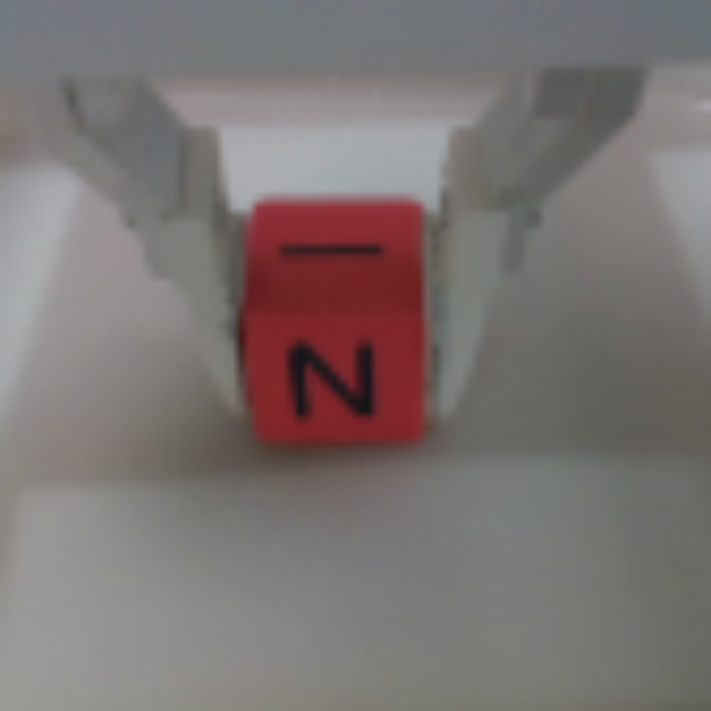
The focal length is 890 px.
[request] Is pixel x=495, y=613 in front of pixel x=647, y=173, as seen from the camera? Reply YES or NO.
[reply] YES
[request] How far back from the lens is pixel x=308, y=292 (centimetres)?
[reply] I'd estimate 17.2 cm.
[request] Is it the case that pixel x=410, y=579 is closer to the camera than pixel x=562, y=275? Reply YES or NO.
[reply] YES
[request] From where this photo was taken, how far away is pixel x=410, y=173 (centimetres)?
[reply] I'd say 24.7 cm.
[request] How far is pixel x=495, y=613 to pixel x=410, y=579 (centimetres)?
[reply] I get 1.6 cm.
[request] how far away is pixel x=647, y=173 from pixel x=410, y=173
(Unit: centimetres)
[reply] roughly 6.4 cm
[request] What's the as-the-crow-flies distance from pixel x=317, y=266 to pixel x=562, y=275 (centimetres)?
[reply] About 7.1 cm, straight-line.
